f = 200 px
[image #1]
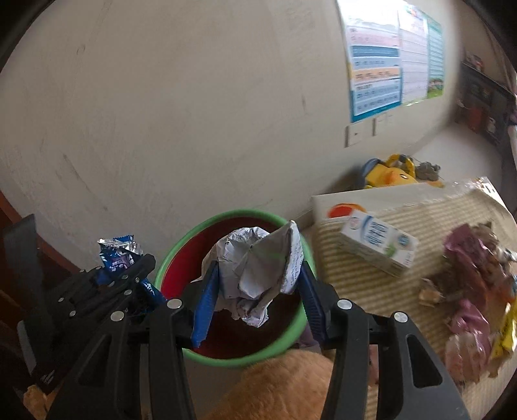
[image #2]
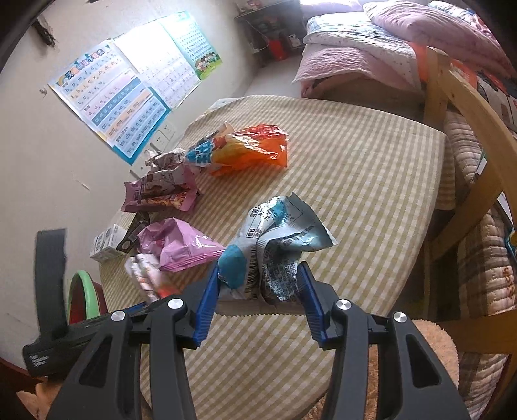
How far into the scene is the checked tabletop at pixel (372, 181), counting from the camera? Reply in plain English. The depth of the checked tabletop at pixel (372, 181) is 18.5 cm.
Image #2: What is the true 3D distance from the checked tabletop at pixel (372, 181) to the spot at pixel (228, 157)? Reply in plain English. The estimated distance from the spot at pixel (228, 157) to the checked tabletop at pixel (372, 181) is 17.3 cm.
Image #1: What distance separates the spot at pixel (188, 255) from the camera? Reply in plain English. From where the picture was taken, the spot at pixel (188, 255) is about 33.4 cm away.
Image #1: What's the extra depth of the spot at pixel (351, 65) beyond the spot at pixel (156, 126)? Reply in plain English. Seen from the camera, the spot at pixel (351, 65) lies further off than the spot at pixel (156, 126) by about 8.2 cm.
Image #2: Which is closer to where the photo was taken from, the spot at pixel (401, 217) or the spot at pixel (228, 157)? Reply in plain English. For the spot at pixel (401, 217) versus the spot at pixel (228, 157), closer to the camera is the spot at pixel (401, 217).
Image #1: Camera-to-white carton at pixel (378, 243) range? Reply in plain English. Relative to the camera, the white carton at pixel (378, 243) sits at a depth of 22.2 cm.
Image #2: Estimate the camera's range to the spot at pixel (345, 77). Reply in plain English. The camera is separated from the spot at pixel (345, 77) by 27.0 cm.
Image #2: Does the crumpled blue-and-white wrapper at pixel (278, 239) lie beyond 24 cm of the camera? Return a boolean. False
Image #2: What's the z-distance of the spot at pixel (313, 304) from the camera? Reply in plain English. Looking through the camera, the spot at pixel (313, 304) is about 8.0 cm away.
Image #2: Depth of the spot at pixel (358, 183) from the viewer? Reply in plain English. The spot at pixel (358, 183) sits 19.1 cm from the camera.
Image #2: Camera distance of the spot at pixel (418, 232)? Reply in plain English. The spot at pixel (418, 232) lies at roughly 13.9 cm from the camera.
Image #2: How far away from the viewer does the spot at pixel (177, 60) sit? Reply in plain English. The distance from the camera to the spot at pixel (177, 60) is 84.0 cm.
